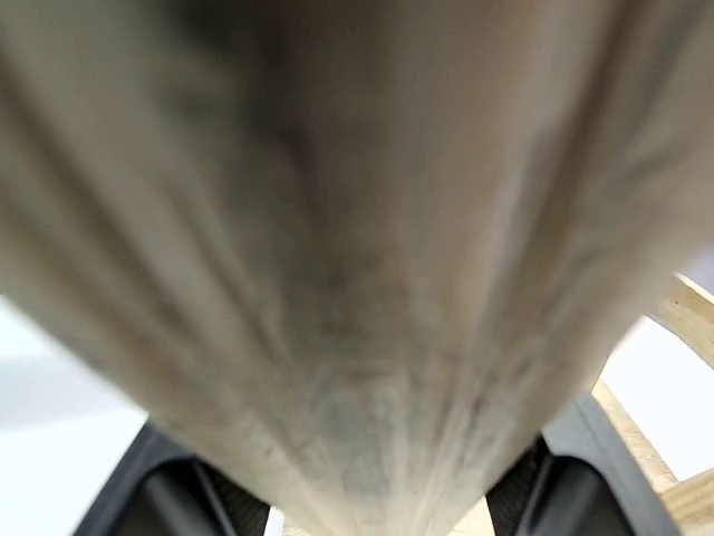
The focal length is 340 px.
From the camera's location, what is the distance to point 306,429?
2.67 inches

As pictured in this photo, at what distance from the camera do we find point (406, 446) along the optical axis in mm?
70

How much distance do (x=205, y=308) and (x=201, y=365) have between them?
0.011 metres

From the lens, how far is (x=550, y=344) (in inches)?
2.50

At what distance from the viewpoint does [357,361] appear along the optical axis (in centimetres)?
6.0

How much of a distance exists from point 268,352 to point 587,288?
5.8 centimetres

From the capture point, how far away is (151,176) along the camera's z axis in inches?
2.07

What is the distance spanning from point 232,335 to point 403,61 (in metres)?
0.051

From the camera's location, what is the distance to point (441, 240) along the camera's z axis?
0.177 ft

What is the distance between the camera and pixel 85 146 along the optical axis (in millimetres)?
52

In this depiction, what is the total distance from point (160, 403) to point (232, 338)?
0.062 feet

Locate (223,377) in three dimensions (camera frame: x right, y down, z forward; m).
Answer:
(-0.026, 0.017, 0.063)

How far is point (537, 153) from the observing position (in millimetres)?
51

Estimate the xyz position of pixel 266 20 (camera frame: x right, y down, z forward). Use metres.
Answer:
(-0.013, -0.036, 0.045)

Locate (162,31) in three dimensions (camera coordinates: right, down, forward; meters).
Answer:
(-0.029, -0.036, 0.048)

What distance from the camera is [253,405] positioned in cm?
6.6
